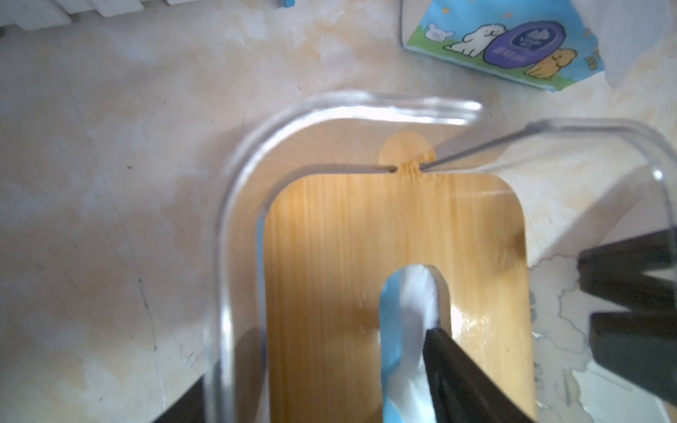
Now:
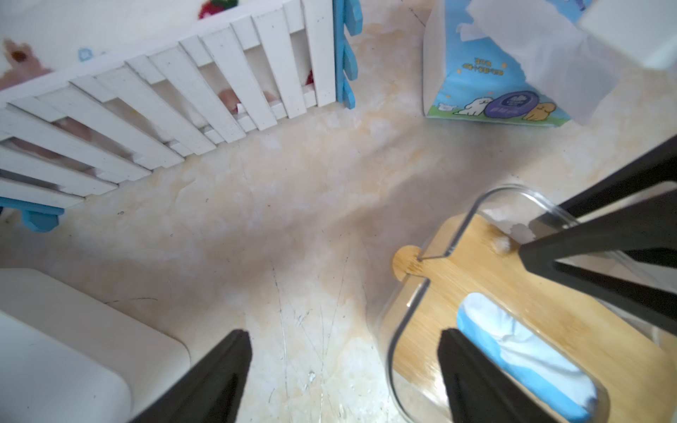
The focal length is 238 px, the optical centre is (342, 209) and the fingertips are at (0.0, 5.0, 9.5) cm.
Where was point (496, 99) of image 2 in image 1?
[509, 31]
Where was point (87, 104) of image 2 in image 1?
out of view
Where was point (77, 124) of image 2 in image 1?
out of view
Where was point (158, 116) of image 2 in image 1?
out of view
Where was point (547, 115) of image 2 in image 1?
[556, 70]
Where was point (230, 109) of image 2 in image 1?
out of view
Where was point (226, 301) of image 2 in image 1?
[42, 344]
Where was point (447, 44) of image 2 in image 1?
out of view
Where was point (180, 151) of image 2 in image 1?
out of view
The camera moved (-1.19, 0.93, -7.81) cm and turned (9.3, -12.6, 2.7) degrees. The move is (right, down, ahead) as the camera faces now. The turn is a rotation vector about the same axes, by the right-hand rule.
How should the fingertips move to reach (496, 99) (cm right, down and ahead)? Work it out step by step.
Match in image 1: (509, 31)
Lens distortion: small
With the camera's turn undone = (509, 31) rotated by (-9.3, 12.6, -2.7) degrees = (566, 50)
Disparity in x = 566 - 496 = 70 px
Pixels from centre = 566 - 342 = 224 px
Depth = (focal length * move right - pixels from centre * move ahead) / disparity = (238 * (-1.19) - 224 * (-7.81)) / 70 = (-283.22 - (-1749.44)) / 70 = 1466.22 / 70 = 20.9 cm
Right of the camera: about 13.5 cm
Down from the camera: about -9.1 cm
Offset = (right, down, depth) - fingertips = (13.5, -9.1, 20.9) - (0.0, 5.0, 9.5) = (13.5, -14.1, 11.4) cm
Between the fingers? no
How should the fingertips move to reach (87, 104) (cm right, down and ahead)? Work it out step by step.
Match in image 1: out of view, so can't triangulate
Depth: about 14.2 cm
Right of the camera: about -15.3 cm
Down from the camera: about -5.9 cm
Offset = (right, down, depth) - fingertips = (-15.3, -5.9, 14.2) - (0.0, 5.0, 9.5) = (-15.3, -10.9, 4.7) cm
Between the fingers? no
